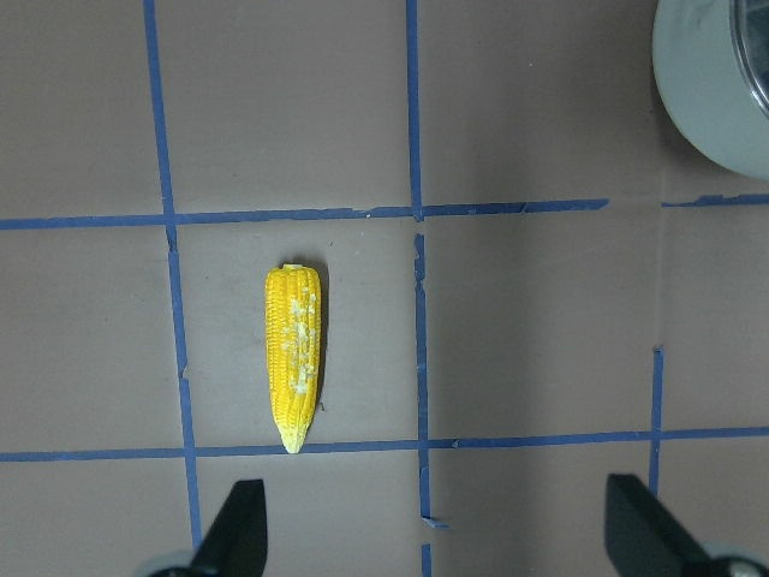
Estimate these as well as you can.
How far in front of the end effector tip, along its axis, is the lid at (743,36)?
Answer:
Along the gripper's pointing direction, the lid at (743,36) lies ahead of the fingertips by 248 mm.
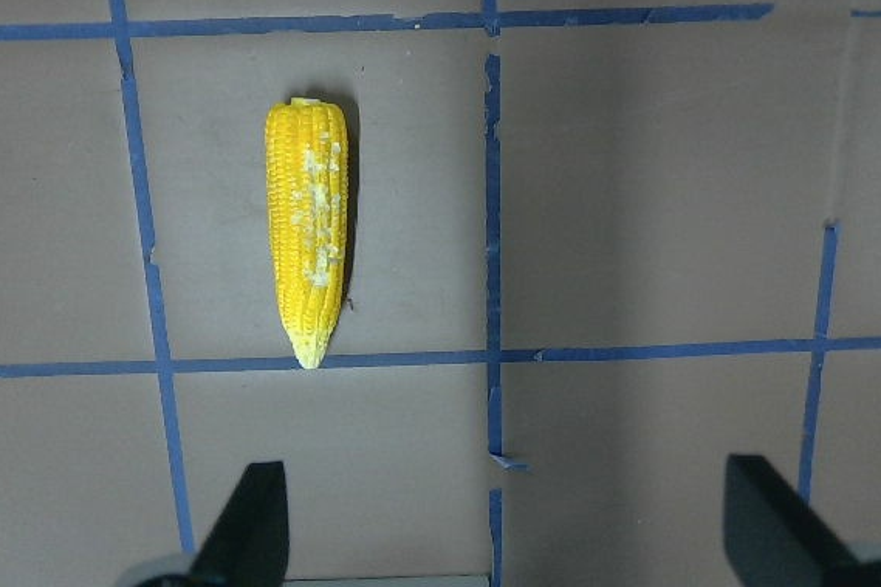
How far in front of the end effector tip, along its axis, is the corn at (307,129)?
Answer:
Along the gripper's pointing direction, the corn at (307,129) lies ahead of the fingertips by 284 mm.
